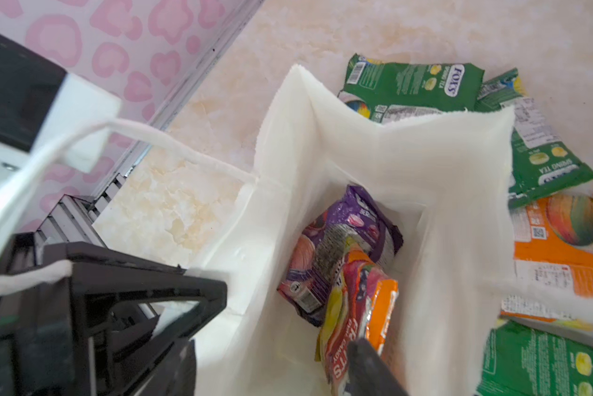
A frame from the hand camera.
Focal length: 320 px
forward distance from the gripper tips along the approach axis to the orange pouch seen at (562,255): 18.1 centimeters
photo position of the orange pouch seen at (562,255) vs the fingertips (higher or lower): higher
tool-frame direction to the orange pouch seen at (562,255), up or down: down
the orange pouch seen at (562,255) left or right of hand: right
